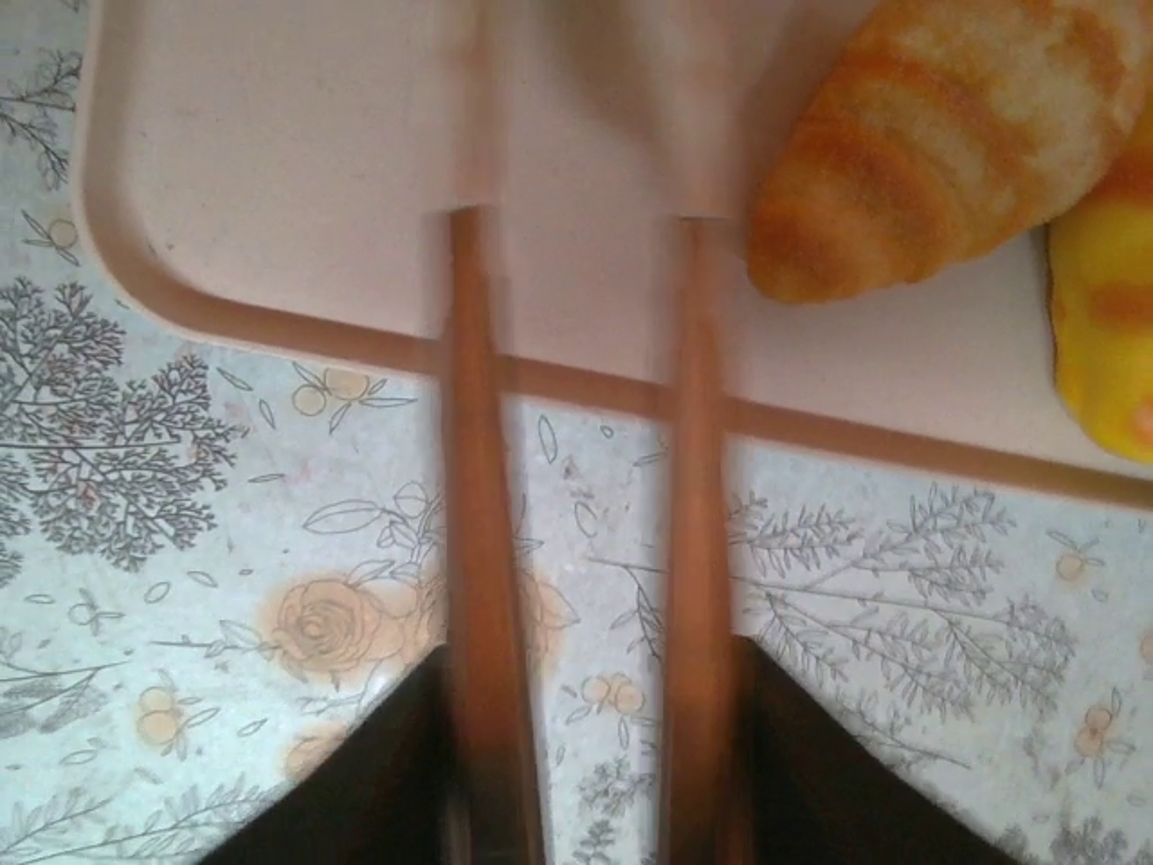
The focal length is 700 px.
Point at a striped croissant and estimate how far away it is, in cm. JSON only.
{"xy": [962, 121], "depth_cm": 15.1}
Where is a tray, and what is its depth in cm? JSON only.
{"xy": [258, 136], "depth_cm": 17.2}
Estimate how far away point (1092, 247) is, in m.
0.18
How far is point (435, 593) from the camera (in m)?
0.19
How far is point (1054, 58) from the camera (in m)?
0.14
